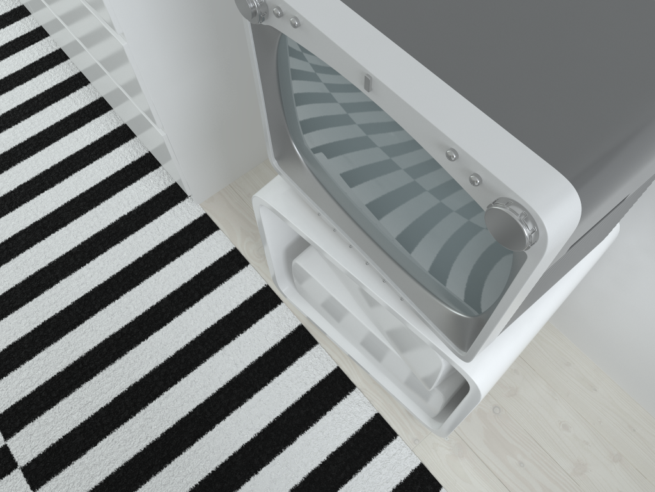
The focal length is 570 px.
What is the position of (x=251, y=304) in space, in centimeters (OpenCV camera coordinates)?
(-17, 13, 130)

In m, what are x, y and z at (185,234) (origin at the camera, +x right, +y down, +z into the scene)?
(-0.35, -0.03, 1.39)

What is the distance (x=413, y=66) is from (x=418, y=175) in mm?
112

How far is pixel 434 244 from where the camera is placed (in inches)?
24.3

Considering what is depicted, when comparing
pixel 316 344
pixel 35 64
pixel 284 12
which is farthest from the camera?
pixel 35 64

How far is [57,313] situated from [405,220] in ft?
3.25

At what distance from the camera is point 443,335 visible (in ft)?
2.37

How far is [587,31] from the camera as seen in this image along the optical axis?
0.50 m

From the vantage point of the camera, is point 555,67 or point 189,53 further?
point 189,53

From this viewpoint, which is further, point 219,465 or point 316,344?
point 316,344

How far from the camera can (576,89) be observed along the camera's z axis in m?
0.47

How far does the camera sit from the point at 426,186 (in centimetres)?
56

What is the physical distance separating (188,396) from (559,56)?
3.27 feet

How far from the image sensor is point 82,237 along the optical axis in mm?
1396

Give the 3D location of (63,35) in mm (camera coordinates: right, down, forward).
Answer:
(-672, -536, 1446)

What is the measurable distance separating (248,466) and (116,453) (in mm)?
273

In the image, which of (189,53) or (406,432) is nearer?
(189,53)

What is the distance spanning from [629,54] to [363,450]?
2.94ft

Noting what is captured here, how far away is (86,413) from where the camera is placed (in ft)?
3.92

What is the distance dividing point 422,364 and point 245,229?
674 millimetres

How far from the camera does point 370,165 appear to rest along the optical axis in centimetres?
62

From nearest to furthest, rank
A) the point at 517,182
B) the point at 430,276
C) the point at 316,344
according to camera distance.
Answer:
the point at 517,182 < the point at 430,276 < the point at 316,344

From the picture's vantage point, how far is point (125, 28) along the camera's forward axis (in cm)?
95
